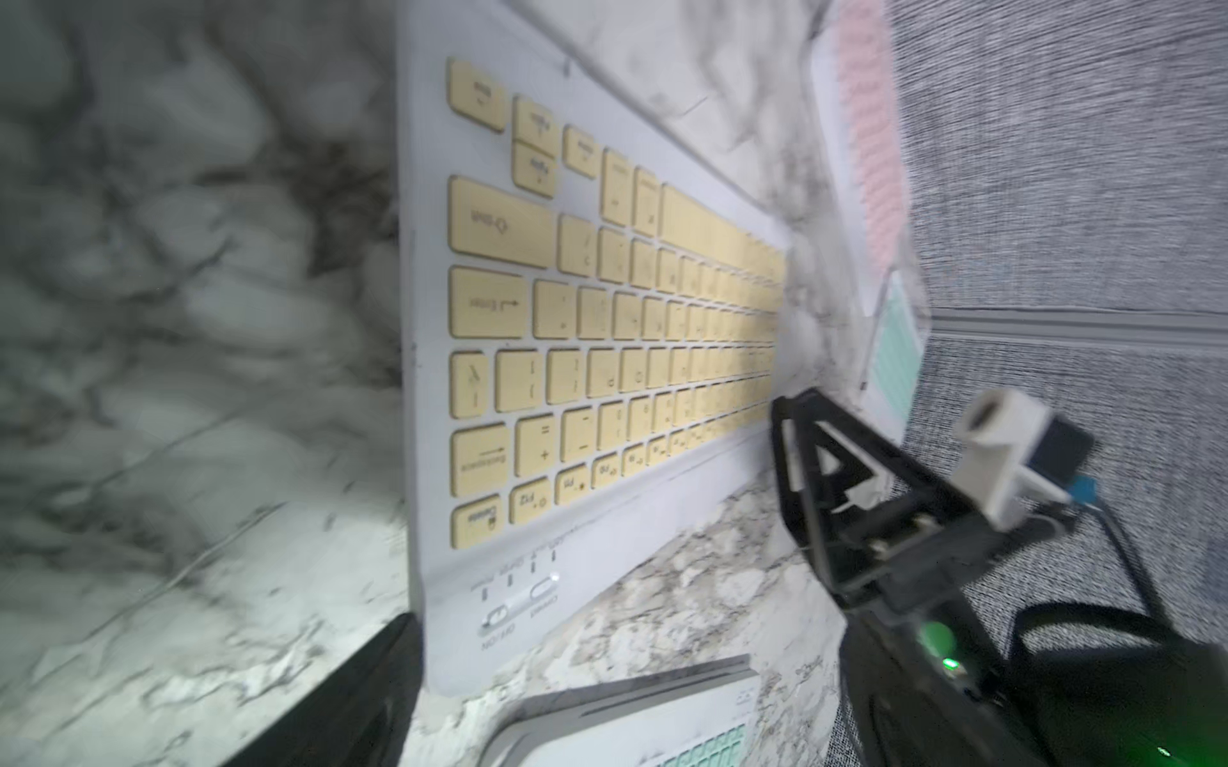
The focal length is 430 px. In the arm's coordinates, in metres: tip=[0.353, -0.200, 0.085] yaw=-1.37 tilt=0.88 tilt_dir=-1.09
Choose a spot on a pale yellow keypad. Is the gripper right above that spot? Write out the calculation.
Pale yellow keypad: at (480, 445)
Spot straight below the gripper: (490, 537)
Gap right in the image: about 0.001 m
Gap up in the image: about 0.026 m
Image right, in the arm's axes = (cos(yaw), sin(yaw)) = (cos(-1.37), sin(-1.37)) = (0.199, -0.980)
Image up, in the arm's axes = (-sin(yaw), cos(yaw)) = (0.980, 0.199)
Move = gap right * image right + gap up * image up = 0.001 * (0.199, -0.980) + 0.026 * (0.980, 0.199) = (0.026, 0.004) m
Target = tip + move = (0.353, -0.200) + (0.026, 0.004) = (0.379, -0.196) m
Distance to move = sqrt(0.026^2 + 0.004^2) = 0.026 m
Lined up (within 0.02 m)? 0.026 >= 0.02, so no
